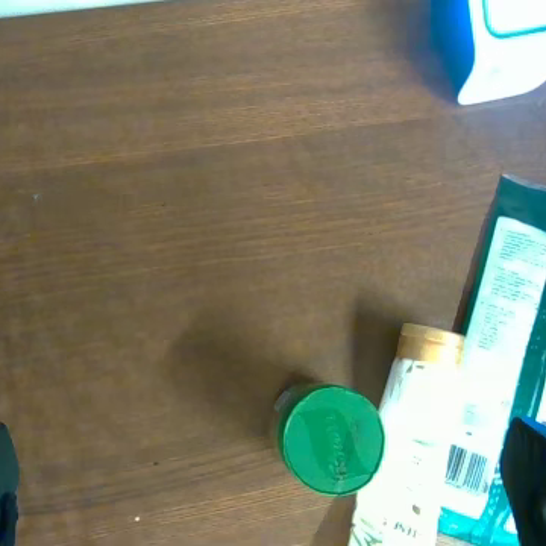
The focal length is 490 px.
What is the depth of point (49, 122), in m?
0.417
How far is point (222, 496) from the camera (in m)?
0.373
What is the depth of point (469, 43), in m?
0.401
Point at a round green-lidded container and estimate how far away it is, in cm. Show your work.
Location: (329, 437)
Edge pixels: (329, 385), (329, 495)
Size in pixels = 495 − 385 = 110 px
Physical size ≈ 6.7 cm
Distance from the camera = focal length × physical size / size in pixels = 490 × 6.7 / 110 = 29.8 cm
